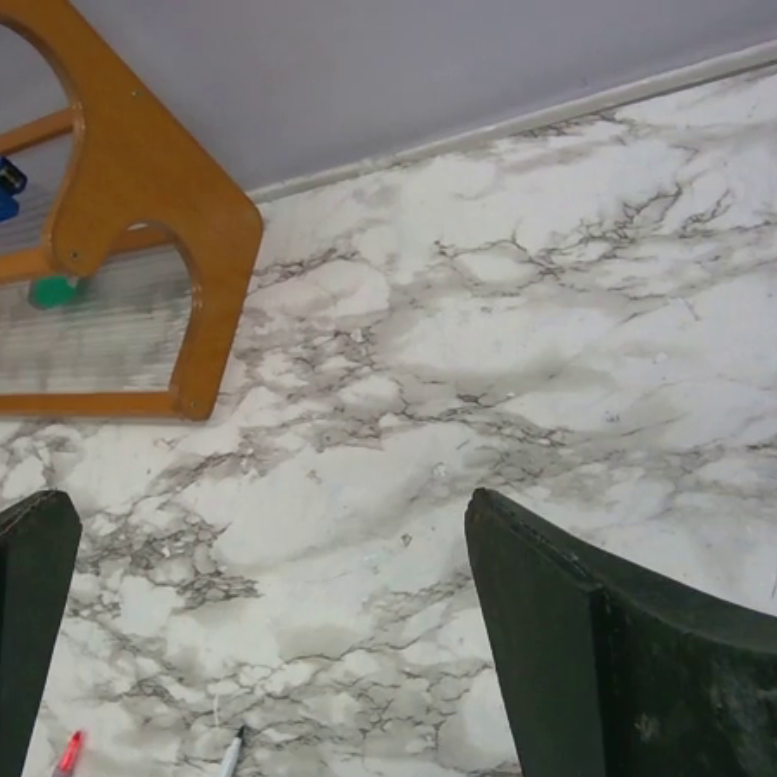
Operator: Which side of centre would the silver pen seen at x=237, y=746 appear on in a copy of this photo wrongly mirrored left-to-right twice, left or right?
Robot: left
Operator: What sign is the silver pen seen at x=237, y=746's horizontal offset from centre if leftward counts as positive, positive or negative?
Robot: positive
